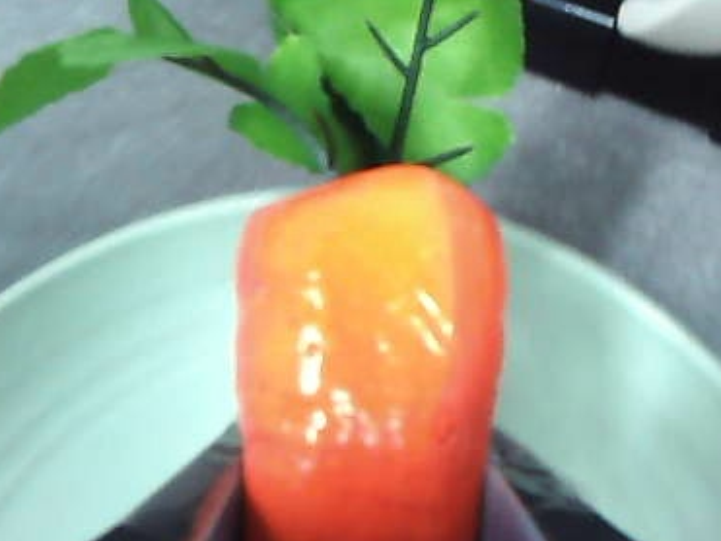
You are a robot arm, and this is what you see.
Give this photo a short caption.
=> Shiny toy carrot over a pale green dish
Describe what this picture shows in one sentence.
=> A close-up of a glossy orange-red fake carrot with green leaves, in front of a pale green round dish on a grey surface.
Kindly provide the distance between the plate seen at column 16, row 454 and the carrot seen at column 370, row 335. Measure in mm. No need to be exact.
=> 122 millimetres
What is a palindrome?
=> A palindrome is a word or phrase that reads the same forwards and backwards, such as "level".
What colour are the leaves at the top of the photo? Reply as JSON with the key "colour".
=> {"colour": "green"}
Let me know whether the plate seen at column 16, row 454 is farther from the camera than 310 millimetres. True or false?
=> False
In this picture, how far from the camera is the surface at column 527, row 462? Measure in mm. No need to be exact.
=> 118 millimetres
